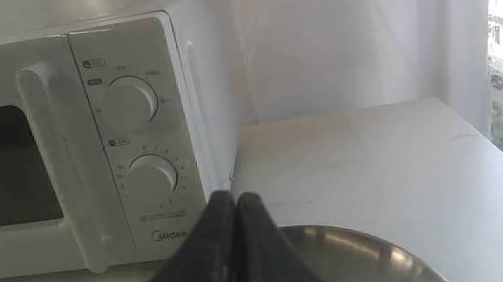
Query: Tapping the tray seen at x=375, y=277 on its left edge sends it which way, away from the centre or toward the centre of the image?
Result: away from the centre
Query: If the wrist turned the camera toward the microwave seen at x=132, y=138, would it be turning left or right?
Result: left
